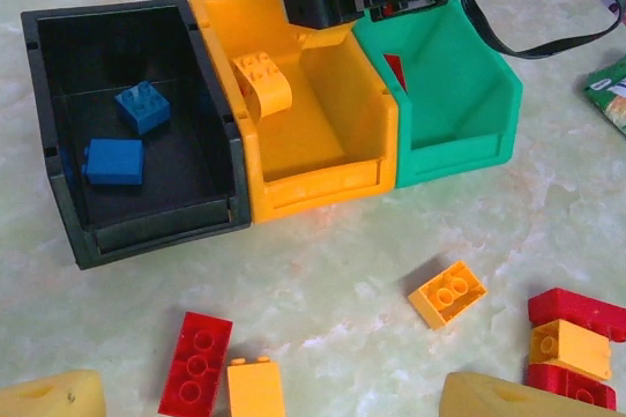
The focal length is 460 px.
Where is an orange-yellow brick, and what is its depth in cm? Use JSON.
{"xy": [455, 290], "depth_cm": 34.6}
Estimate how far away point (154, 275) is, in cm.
32.8
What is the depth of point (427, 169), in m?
0.369
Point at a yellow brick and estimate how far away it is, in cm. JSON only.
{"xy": [255, 385], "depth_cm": 27.5}
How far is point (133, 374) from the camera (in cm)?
29.5
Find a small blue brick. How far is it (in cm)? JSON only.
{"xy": [142, 105], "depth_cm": 36.5}
